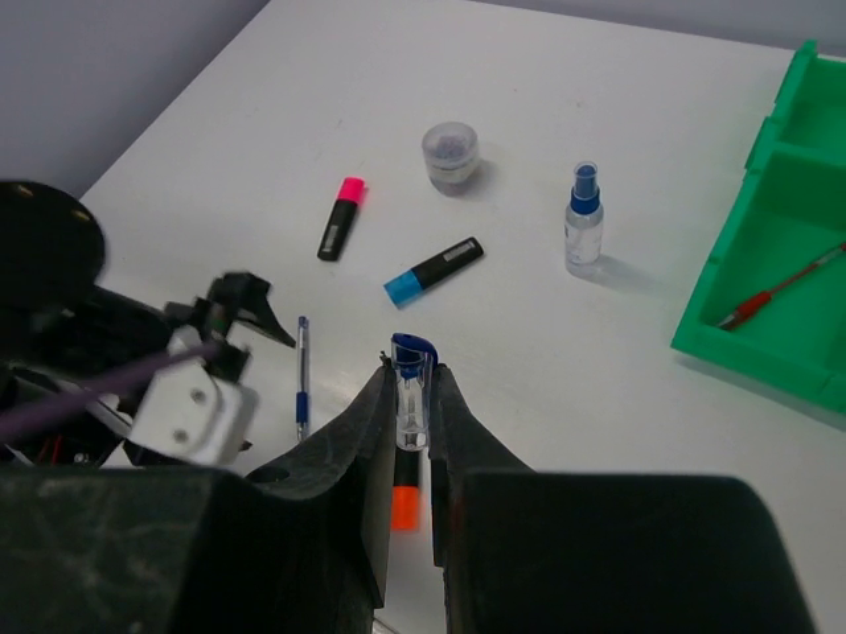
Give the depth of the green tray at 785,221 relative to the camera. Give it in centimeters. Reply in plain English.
From the viewpoint of this photo, the green tray at 785,221 is 46.3 centimeters away.
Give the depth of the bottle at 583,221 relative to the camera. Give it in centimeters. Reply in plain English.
From the viewpoint of this photo, the bottle at 583,221 is 42.0 centimeters away.
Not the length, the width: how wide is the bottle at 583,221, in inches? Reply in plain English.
The real width of the bottle at 583,221 is roughly 1.1 inches.
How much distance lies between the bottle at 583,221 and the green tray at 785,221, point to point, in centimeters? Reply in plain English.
Taking depth into account, the bottle at 583,221 and the green tray at 785,221 are 20.0 centimeters apart.
